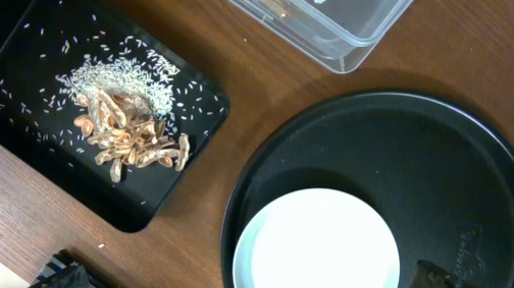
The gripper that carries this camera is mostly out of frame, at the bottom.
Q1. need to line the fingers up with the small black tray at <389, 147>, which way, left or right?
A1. right

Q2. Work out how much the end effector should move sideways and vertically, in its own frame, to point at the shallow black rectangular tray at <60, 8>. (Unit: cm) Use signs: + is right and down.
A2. (-21.9, -6.7)

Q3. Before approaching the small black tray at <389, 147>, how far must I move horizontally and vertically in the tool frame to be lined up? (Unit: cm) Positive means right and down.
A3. (15.6, 7.8)

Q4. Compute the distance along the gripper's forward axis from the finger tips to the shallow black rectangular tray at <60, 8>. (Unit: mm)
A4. 341

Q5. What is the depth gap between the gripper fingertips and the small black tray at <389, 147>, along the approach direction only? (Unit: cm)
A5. 28.0

